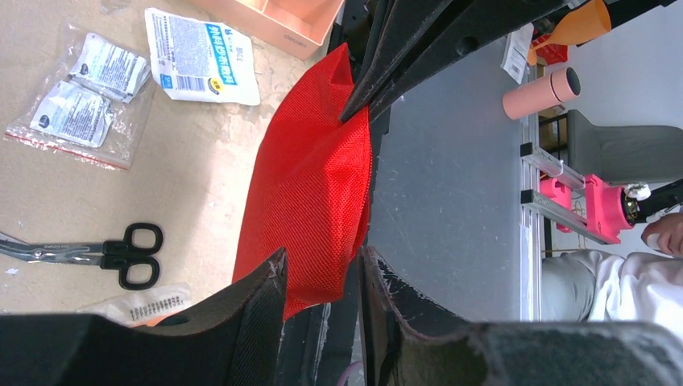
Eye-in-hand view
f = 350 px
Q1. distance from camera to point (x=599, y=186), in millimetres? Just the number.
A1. 884

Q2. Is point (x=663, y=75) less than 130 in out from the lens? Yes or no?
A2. Yes.

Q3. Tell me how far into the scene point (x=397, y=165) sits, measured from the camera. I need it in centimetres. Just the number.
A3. 54.0

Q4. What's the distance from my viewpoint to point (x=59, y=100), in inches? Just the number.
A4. 12.0

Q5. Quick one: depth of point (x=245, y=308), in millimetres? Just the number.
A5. 84

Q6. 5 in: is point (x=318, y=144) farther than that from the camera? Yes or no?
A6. Yes.

